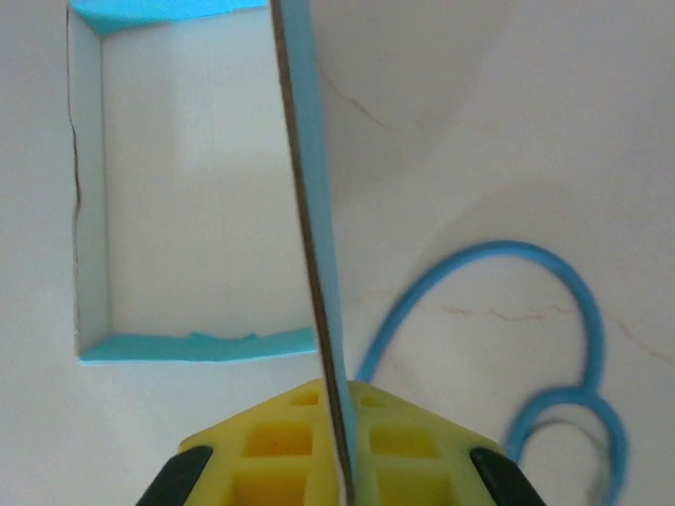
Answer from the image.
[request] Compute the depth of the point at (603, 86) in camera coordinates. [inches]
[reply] Roughly 10.4 inches.
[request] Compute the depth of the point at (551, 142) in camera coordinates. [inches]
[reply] Roughly 10.1 inches.
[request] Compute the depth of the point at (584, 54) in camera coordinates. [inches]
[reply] Roughly 10.4 inches.
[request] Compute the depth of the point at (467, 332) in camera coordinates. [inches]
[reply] Roughly 9.6 inches.
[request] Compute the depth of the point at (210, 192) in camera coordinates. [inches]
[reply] Roughly 9.7 inches.
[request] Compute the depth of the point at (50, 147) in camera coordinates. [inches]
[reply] Roughly 9.6 inches.
